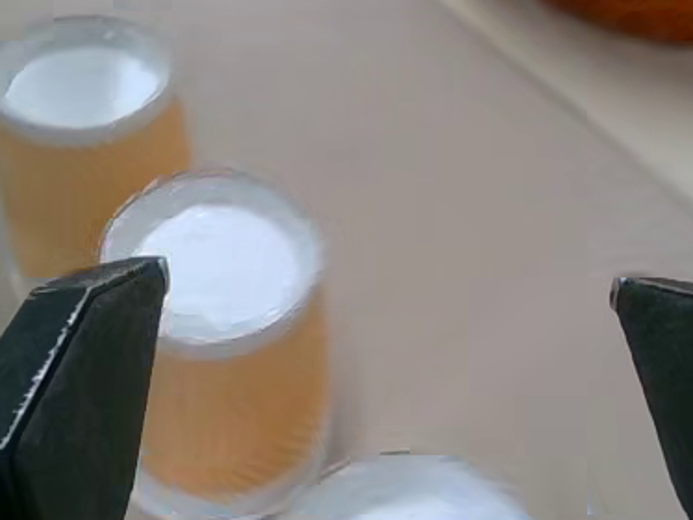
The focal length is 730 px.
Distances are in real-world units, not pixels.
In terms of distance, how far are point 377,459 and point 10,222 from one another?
148 millimetres

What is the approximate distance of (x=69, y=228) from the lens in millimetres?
217

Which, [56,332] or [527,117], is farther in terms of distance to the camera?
[527,117]

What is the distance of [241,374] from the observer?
173mm

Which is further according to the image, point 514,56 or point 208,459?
point 514,56

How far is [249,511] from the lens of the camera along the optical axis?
0.711ft

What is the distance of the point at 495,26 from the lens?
411 mm

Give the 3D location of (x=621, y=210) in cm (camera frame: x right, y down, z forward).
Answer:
(12.3, -2.2, 32.6)

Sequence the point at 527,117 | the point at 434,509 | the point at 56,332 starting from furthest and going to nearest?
the point at 527,117, the point at 434,509, the point at 56,332

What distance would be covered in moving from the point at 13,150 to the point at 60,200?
1.9 centimetres

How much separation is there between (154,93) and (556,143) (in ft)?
0.690

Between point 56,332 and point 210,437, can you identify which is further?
point 210,437

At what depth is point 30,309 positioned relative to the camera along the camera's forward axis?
0.073m

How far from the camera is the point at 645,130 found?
36.5cm

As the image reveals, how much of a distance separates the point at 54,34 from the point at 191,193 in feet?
0.259

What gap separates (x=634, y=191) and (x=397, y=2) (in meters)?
0.175

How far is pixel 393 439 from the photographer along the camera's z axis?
0.241m

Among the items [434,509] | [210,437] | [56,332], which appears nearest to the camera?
[56,332]

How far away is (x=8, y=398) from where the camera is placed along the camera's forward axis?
2.43 inches

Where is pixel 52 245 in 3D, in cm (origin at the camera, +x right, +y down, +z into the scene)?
(-9.0, -0.5, 22.2)

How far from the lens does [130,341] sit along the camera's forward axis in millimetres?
88

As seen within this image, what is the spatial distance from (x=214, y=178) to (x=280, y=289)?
0.126ft

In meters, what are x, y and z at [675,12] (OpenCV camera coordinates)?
(0.169, -0.127, 0.372)
